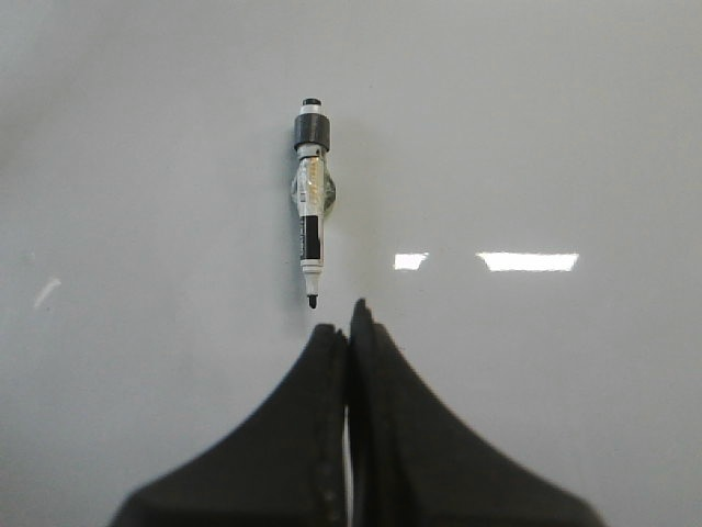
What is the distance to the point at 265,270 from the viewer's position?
0.366 metres

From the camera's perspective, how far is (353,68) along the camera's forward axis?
38.4 cm

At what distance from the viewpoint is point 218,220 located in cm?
37.2

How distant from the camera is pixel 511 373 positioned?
0.355 meters

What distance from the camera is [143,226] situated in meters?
0.372

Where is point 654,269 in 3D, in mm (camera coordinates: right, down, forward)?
(201, 20, 360)

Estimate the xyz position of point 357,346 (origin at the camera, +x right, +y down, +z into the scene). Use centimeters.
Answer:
(0.1, 2.4, 12.1)

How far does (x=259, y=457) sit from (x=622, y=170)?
0.367m

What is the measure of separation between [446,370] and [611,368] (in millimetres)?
106

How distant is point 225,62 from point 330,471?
0.366 metres

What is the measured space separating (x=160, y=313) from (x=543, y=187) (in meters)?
0.274

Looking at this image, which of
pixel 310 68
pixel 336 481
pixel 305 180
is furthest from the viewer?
pixel 310 68

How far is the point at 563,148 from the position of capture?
1.221 ft

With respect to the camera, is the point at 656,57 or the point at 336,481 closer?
the point at 336,481

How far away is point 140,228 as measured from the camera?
37.2cm

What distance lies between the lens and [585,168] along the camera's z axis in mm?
370

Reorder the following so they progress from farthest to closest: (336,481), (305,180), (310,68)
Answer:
(310,68), (305,180), (336,481)

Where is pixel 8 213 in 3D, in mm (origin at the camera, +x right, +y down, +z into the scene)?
(-237, -18, 375)

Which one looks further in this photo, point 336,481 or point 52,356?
point 52,356

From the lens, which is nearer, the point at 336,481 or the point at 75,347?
the point at 336,481

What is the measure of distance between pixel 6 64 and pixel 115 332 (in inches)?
8.26

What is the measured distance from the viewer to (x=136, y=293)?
1.202 ft

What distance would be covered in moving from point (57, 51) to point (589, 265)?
1.317ft
